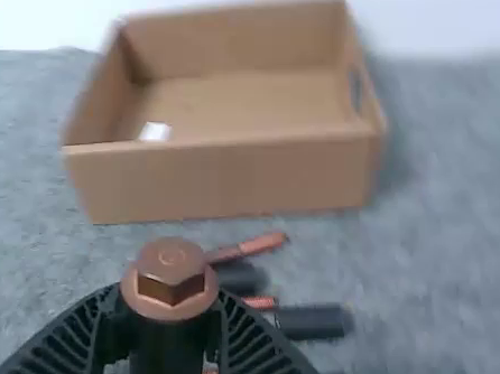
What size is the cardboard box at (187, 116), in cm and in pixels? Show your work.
Real size ≈ 19.9 cm
Opposite edges: (64, 130), (375, 97)
Size in the image = √((375 − 64)² + (130 − 97)²) = 313 px
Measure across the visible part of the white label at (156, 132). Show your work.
Real size ≈ 2.5 cm
Opposite edges: (140, 132), (169, 132)
Size in the image = 169 − 140 = 29 px
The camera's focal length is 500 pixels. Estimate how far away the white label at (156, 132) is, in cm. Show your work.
Distance from the camera = focal length × real size ÷ size in the image = 500 × 2.5 ÷ 29 = 43.1 cm
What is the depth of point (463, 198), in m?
0.322
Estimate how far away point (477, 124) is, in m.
0.368
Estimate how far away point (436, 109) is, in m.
0.388
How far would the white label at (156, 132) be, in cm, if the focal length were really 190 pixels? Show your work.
Distance from the camera = focal length × real size ÷ size in the image = 190 × 2.5 ÷ 29 = 16.4 cm
